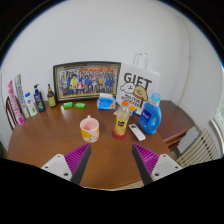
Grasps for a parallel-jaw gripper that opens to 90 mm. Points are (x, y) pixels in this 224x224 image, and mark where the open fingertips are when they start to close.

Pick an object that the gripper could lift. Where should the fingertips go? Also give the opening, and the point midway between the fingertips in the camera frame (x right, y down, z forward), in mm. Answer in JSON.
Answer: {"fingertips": [[120, 103], [130, 111]], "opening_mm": 75, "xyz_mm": [58, -21, 402]}

